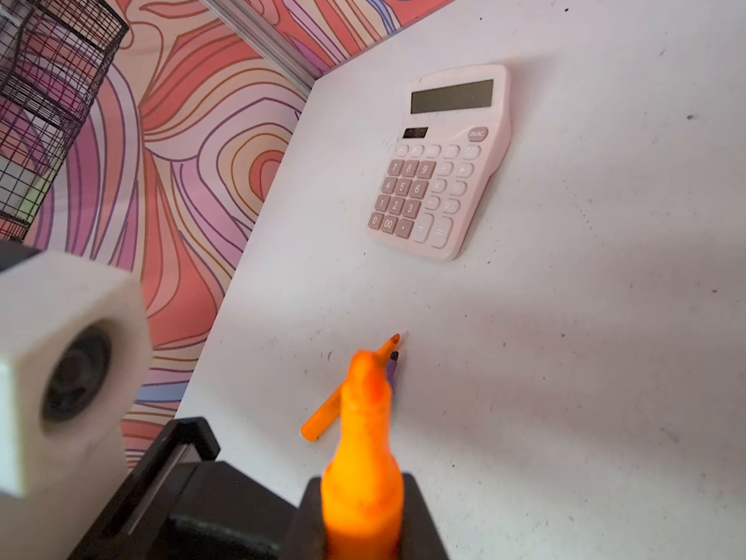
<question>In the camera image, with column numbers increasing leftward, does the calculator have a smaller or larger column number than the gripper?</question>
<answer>Smaller</answer>
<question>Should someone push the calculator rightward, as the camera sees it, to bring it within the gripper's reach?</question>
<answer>No</answer>
